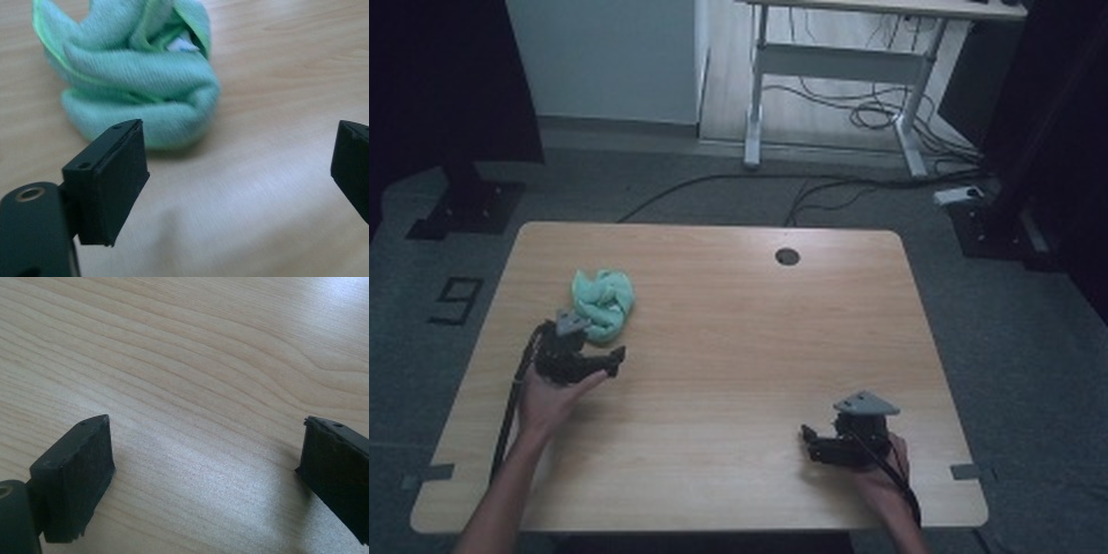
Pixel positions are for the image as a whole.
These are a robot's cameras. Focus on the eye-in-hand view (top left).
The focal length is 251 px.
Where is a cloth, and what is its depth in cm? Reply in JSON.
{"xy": [135, 74], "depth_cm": 14.1}
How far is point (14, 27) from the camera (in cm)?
21.0
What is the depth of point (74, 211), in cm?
6.8
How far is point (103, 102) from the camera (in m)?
0.152
